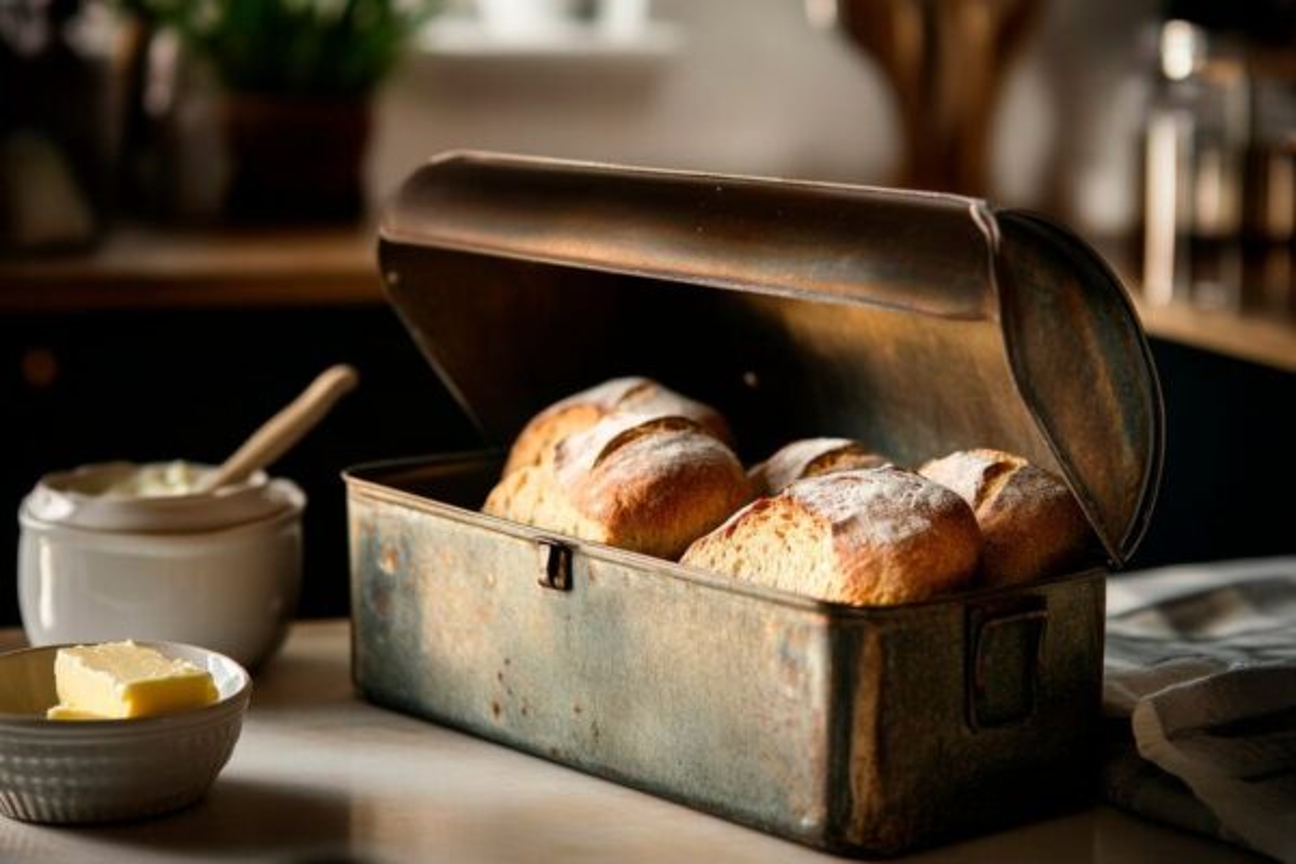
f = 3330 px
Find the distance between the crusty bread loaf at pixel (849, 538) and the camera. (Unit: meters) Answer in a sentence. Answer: The depth is 1.34 metres.
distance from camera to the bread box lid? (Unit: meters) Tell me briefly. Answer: Maybe 1.59 metres.
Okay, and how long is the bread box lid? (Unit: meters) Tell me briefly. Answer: Around 0.36 metres, longest side.
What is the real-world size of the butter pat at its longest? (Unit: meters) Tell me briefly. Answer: 0.07 metres or so.
